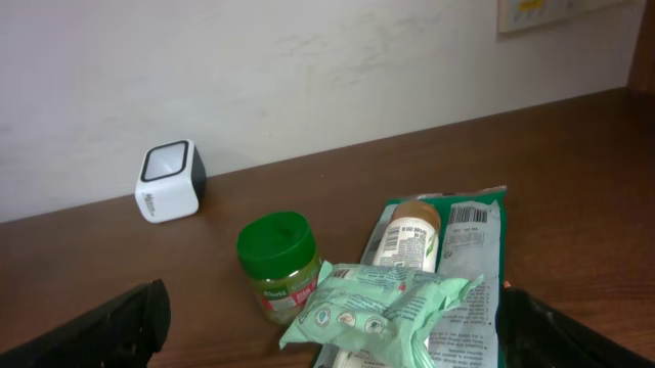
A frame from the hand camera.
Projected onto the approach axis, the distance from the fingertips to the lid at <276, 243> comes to 154 mm.
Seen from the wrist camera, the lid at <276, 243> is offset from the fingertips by 40 mm left.
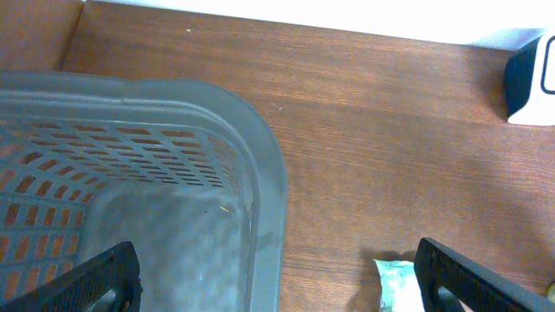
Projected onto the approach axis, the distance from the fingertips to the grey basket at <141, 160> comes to 202 mm.
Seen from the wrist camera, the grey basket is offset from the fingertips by 150 mm left.
